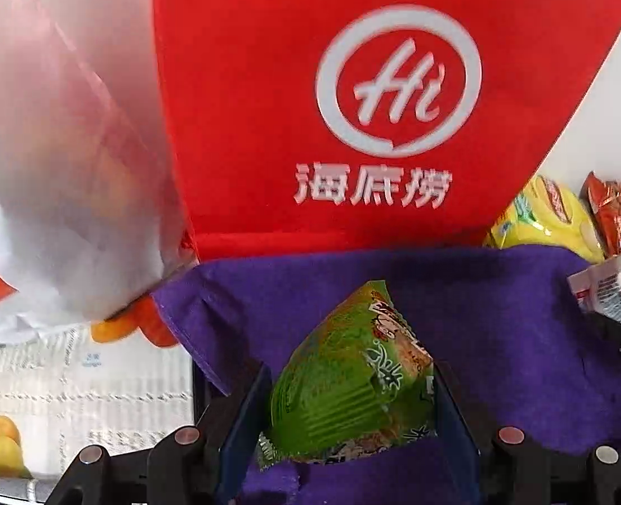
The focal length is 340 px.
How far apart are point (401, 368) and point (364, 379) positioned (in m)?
0.01

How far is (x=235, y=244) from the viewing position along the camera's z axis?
219 mm

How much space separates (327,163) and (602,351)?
274 mm

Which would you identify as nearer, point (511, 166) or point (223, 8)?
point (223, 8)

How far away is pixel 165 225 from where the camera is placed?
0.739 ft

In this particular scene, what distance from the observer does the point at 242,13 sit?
0.11 metres

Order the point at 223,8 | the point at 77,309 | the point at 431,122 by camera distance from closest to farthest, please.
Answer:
the point at 223,8 < the point at 431,122 < the point at 77,309

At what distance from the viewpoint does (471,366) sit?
0.21 m

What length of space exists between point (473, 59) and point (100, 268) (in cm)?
23.2

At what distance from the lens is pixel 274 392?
10.0 cm

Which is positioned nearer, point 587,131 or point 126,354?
point 126,354

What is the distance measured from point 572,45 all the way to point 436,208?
138mm

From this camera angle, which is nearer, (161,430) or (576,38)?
(576,38)

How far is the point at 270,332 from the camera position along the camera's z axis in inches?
8.58

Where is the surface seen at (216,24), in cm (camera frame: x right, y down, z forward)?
(-3.9, -9.0, 11.1)

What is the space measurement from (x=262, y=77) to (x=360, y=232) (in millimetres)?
123

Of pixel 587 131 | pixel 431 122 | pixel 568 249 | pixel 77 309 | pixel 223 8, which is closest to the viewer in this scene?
pixel 223 8

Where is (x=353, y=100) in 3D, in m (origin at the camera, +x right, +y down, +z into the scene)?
(0.019, -0.073, 0.151)

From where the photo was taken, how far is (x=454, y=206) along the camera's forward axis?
214mm

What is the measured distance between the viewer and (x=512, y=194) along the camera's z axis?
0.686 feet

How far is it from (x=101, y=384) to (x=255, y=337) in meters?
0.12

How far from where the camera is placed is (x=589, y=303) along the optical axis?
163mm

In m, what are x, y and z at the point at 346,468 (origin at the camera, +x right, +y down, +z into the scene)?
(0.018, 0.124, 0.169)
